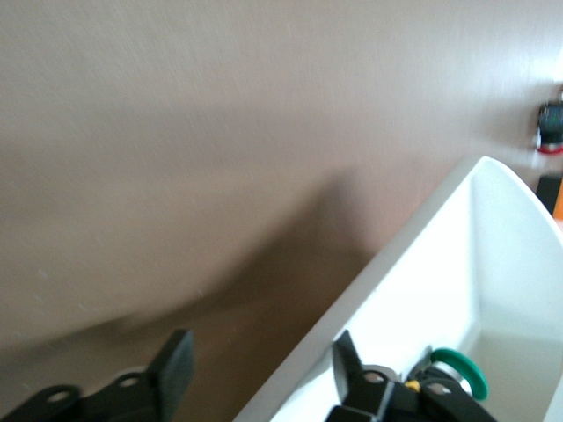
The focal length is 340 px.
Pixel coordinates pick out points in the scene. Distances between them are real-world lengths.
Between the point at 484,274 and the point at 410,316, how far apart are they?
98 mm

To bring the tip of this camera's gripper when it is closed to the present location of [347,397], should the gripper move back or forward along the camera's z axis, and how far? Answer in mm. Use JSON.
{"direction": "back", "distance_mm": 66}

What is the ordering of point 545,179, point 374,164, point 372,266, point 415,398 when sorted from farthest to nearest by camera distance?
1. point 545,179
2. point 374,164
3. point 372,266
4. point 415,398

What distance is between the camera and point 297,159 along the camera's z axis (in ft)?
0.695

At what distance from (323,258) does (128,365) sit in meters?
0.142

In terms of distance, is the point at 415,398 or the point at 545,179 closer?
the point at 415,398

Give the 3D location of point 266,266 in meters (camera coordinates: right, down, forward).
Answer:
(-0.012, 0.033, 0.218)

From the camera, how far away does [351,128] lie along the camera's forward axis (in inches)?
9.28

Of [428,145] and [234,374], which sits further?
[428,145]

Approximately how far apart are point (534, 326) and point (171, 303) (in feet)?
0.943

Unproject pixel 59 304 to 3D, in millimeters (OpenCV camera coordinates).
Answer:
(-97, 39, 145)

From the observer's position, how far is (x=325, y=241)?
0.817 feet

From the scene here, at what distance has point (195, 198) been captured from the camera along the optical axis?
0.174 metres

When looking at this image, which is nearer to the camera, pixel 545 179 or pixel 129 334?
pixel 129 334

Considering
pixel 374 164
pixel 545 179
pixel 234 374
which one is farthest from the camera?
pixel 545 179

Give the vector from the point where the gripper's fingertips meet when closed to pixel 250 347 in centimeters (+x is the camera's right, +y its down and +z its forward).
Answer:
(-1.2, 2.7, 6.3)

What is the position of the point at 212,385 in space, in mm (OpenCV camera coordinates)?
(-45, 108, 214)

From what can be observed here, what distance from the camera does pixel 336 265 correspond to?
26.5 cm

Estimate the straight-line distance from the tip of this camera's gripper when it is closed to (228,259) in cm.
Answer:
5.4

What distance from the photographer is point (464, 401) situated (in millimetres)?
97

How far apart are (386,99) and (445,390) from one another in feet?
0.679

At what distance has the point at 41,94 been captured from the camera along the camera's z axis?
123 millimetres

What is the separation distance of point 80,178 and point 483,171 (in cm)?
23.0

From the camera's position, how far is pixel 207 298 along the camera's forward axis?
195 millimetres

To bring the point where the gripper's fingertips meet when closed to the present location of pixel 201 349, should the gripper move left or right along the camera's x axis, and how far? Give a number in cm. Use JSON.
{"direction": "left", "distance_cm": 3.9}

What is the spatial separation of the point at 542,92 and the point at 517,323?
36.6cm

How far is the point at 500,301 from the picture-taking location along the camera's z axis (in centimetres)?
28.9
